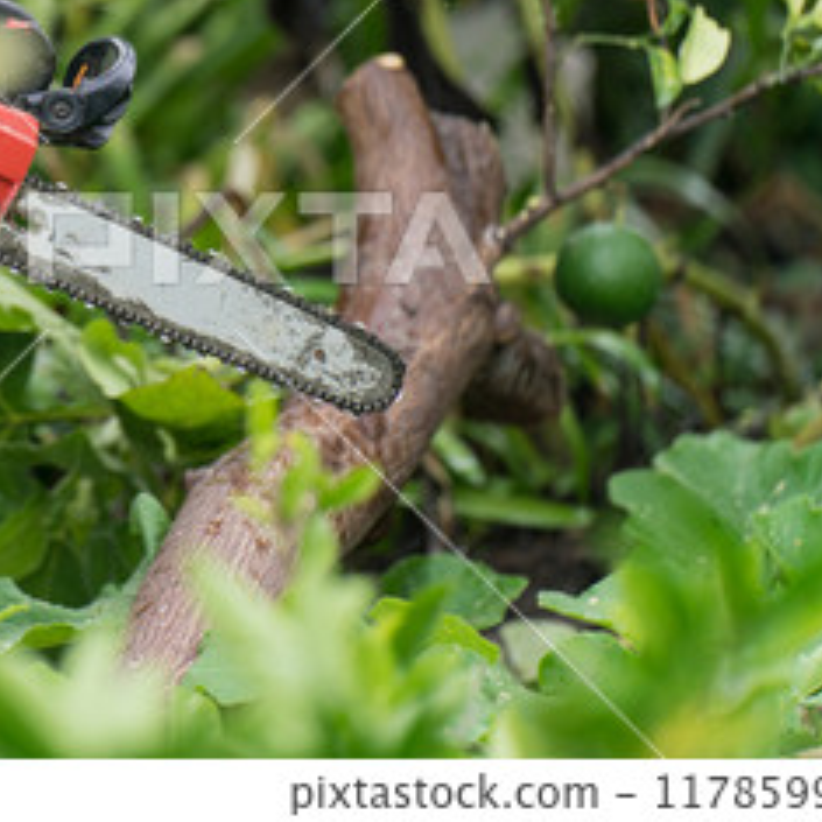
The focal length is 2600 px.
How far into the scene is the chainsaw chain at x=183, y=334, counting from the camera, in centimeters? 150.1
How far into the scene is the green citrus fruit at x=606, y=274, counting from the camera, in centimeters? 167.1
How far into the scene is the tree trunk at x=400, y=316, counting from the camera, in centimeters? 156.5
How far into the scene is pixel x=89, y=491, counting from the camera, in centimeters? 160.8
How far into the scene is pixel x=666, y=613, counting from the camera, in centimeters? 89.1
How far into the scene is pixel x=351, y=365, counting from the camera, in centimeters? 149.5
